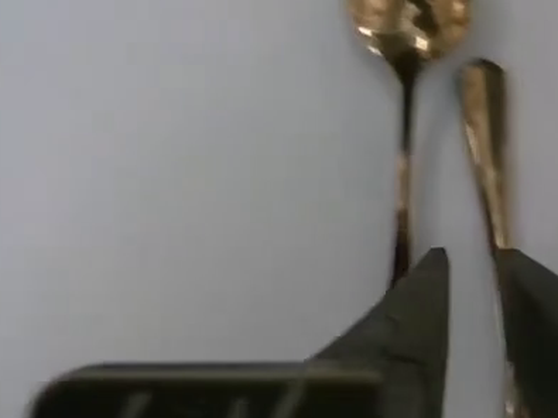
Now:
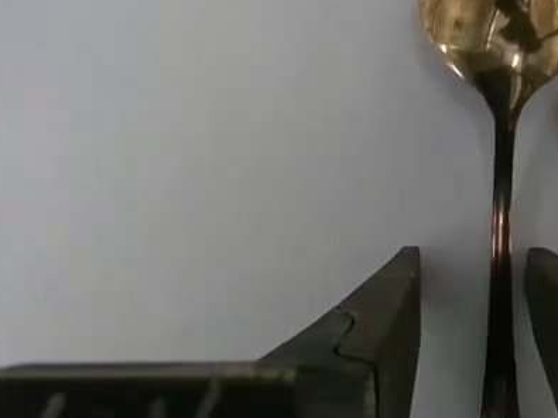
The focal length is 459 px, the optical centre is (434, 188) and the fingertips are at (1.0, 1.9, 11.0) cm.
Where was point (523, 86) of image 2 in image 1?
[423, 67]
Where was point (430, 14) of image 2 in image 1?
[354, 3]
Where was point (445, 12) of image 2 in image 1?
[367, 1]
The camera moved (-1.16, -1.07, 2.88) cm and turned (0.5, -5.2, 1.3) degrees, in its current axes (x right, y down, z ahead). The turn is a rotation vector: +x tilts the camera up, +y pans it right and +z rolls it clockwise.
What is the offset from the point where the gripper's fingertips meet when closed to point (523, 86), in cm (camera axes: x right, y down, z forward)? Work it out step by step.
In image 1: (423, 67)
Lens distortion: small
With the camera's turn undone = (423, 67) rotated by (-0.5, 5.2, -1.3) degrees = (462, 71)
Shift in x = 462 - 523 = -61 px
Pixels from centre = 462 - 434 = 28 px
Depth = (focal length * move right - pixels from centre * move ahead) / shift = (459 * (-1.16) - 28 * 2.88) / (-61) = (-532.44 - 80.64) / (-61) = -613.08 / (-61) = 10.1 cm
Right of the camera = (x - centre x) * depth / focal length = (523 - 434) * 10.1 / 459 = 2.0 cm
Down from the camera = (y - centre y) * depth / focal length = (86 - 188) * 10.1 / 459 = -2.2 cm
From the fingertips = (right, down, depth) - fingertips = (2.0, -2.2, 10.1) - (1.0, 1.9, 11.0) = (1.0, -4.1, -0.9) cm
If I closed now, would that point be between the fingertips? no
